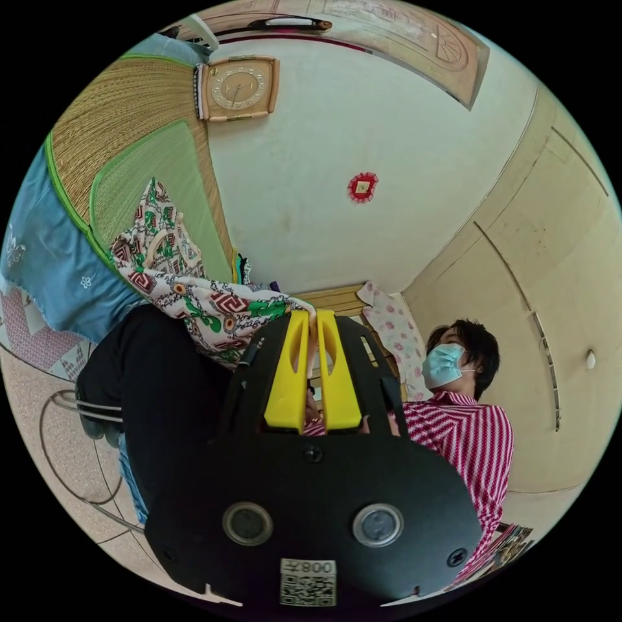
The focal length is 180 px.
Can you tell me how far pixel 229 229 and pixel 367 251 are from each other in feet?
5.498

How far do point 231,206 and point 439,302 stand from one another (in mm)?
3354

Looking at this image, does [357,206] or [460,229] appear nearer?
[357,206]

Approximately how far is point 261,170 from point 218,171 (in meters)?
0.320

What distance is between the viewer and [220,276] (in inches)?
44.09

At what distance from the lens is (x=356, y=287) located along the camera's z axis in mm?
2880

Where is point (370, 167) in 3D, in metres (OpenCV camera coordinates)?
(0.486, -1.276, 1.220)

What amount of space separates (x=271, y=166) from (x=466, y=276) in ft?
9.916

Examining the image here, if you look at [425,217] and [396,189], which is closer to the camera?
[396,189]

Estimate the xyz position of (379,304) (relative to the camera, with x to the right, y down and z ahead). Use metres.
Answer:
(1.023, -0.177, 2.741)

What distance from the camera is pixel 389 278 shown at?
9.911ft

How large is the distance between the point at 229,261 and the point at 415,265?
2.961 metres

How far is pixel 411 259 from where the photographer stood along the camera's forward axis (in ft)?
8.717

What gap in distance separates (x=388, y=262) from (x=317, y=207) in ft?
5.111

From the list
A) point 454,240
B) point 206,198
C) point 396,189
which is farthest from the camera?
point 454,240

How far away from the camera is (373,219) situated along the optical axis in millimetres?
1776

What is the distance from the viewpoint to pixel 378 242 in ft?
6.994

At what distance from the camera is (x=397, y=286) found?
3393mm

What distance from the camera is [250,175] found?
1076mm

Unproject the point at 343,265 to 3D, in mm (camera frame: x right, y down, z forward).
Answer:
(405, -675, 2412)

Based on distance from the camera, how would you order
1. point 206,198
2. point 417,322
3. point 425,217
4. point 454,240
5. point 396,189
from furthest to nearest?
point 417,322
point 454,240
point 425,217
point 396,189
point 206,198

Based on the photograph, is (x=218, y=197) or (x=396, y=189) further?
(x=396, y=189)

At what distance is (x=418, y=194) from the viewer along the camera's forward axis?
60.24 inches
